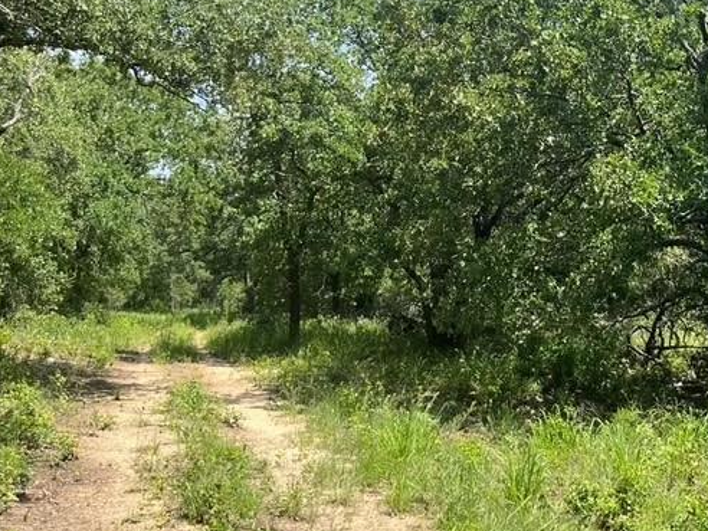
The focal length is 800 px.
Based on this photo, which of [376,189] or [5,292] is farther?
[5,292]

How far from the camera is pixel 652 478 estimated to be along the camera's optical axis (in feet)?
23.6

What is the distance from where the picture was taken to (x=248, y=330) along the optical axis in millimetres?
23890

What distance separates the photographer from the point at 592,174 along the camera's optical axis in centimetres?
1071

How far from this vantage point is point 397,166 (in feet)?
53.5

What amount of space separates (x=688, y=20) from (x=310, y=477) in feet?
29.4

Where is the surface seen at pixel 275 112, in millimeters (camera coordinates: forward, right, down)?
(13667, -1304, -2600)

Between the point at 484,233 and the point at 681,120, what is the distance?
200 inches

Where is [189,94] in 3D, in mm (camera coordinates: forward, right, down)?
(13526, -2702, -2863)

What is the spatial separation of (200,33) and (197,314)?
24768 millimetres

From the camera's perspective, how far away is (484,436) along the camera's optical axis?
10.0 meters

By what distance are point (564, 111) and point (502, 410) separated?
4.83 meters

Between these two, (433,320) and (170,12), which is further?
(433,320)

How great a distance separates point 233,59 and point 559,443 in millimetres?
8123

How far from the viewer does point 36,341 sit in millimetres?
19110

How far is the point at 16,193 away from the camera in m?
20.9

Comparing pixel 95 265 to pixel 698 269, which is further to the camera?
pixel 95 265

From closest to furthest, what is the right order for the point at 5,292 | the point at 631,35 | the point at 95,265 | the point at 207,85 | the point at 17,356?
the point at 631,35, the point at 207,85, the point at 17,356, the point at 5,292, the point at 95,265

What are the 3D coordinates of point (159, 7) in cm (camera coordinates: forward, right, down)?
(1265, -301, -403)

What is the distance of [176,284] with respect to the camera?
5437cm

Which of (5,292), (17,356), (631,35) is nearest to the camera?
(631,35)

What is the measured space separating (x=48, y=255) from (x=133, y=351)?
5.15 meters

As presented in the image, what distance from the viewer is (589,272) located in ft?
39.2
